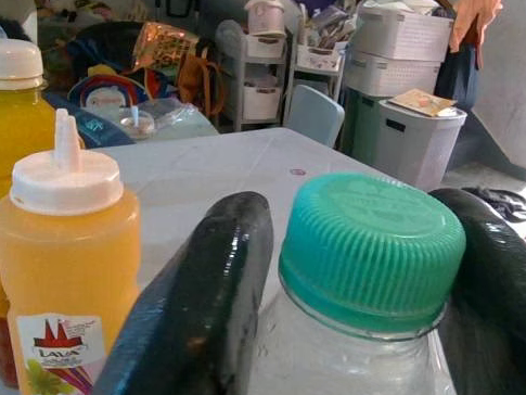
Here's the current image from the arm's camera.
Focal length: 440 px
the green cap @ (373, 246) z-depth: 6.8 centimetres
the green cap @ (373, 246) real width: 2.9 centimetres
